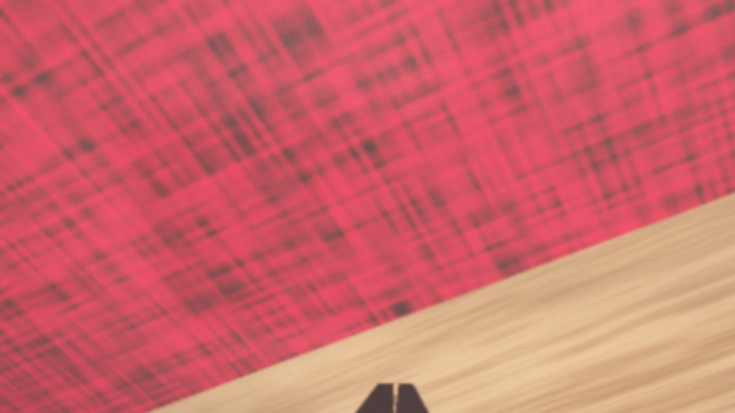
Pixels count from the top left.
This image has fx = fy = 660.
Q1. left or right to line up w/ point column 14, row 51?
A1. Left, that's it.

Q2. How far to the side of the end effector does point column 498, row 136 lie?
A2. It's 0.020 m to the right.

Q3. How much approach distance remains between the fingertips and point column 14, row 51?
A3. Point column 14, row 51: 0.054 m.

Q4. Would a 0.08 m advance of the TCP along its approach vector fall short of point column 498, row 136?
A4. nope

